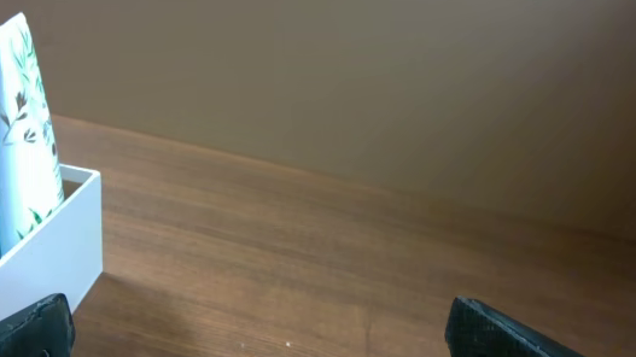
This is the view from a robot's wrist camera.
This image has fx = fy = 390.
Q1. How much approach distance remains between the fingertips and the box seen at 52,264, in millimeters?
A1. approximately 139 mm

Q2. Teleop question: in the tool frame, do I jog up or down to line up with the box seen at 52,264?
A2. down

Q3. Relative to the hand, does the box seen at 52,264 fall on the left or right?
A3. left

